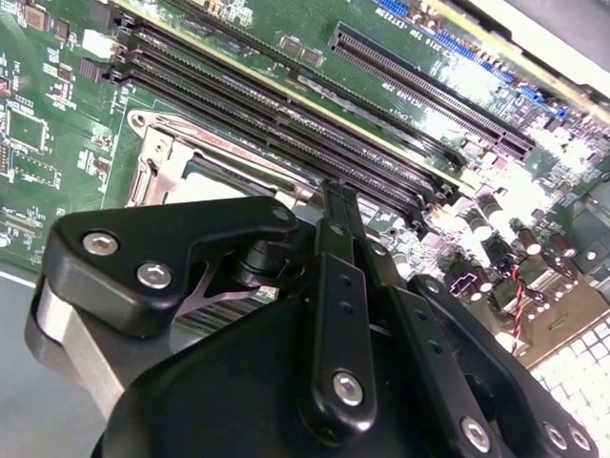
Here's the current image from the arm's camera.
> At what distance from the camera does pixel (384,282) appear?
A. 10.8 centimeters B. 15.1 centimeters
A. 10.8 centimeters
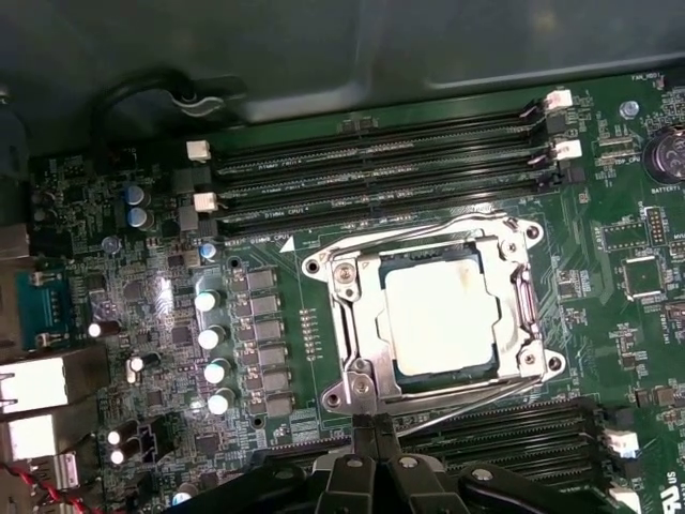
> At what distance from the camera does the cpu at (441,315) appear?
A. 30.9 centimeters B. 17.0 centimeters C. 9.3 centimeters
B. 17.0 centimeters
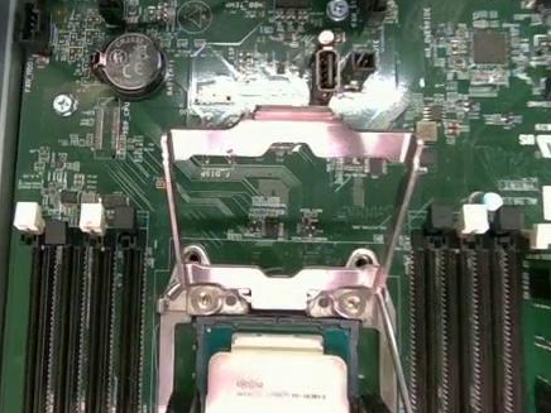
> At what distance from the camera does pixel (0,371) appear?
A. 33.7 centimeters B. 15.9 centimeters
B. 15.9 centimeters
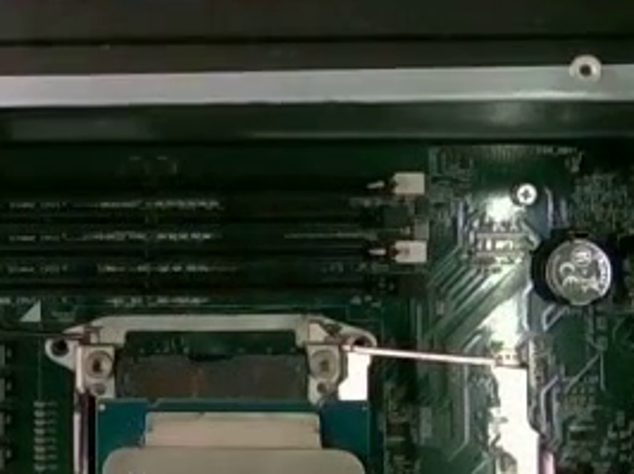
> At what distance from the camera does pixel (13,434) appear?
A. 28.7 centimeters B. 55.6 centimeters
A. 28.7 centimeters
